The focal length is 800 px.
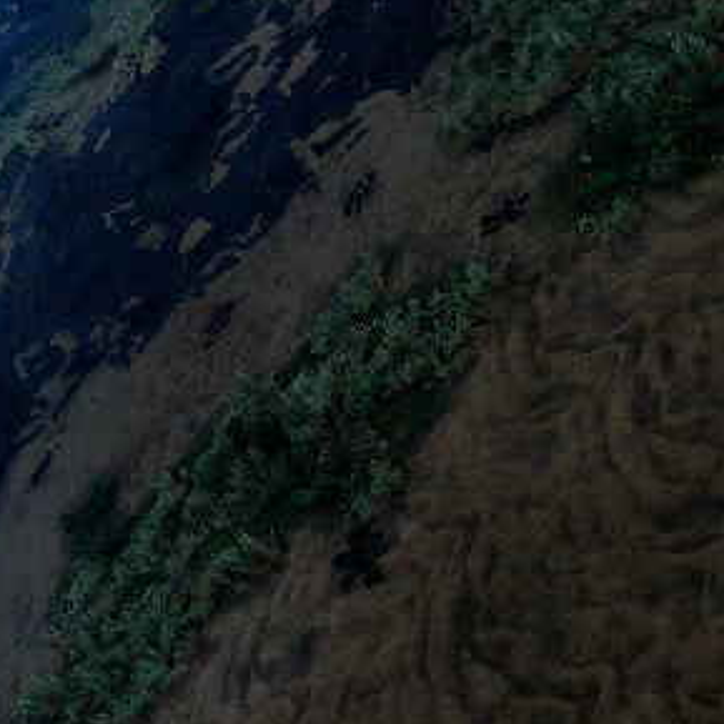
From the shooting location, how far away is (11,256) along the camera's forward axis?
1571cm

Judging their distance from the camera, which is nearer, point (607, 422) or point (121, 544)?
point (607, 422)

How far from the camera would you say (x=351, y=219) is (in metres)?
9.83

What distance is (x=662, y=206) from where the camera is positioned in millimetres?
4921

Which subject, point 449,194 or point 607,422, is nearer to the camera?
point 607,422

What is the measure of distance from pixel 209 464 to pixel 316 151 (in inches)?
199

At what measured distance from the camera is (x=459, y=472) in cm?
499

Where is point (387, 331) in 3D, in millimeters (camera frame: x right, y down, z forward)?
(239, -274, 6982)

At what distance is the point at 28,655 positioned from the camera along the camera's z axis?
983cm

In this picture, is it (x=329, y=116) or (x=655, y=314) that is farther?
(x=329, y=116)

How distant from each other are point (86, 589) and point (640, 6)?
8457mm

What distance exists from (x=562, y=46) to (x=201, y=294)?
6646 mm

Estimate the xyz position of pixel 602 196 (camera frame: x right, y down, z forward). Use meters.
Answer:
(1.71, -1.17, 5.51)

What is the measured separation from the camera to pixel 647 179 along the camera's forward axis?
5250mm

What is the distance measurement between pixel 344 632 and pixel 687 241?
3052 mm

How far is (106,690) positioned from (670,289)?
5.53m

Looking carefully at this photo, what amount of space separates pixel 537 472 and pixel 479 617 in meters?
0.85

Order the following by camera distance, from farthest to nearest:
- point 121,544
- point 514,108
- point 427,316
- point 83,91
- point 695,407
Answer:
point 83,91 → point 121,544 → point 514,108 → point 427,316 → point 695,407

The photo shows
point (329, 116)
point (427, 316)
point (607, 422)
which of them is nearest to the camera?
point (607, 422)

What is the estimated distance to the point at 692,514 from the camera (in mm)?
3386

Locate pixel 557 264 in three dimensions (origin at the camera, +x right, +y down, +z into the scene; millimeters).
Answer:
(1388, -695, 5537)

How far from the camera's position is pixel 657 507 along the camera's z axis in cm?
355

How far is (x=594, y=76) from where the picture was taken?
6612 mm
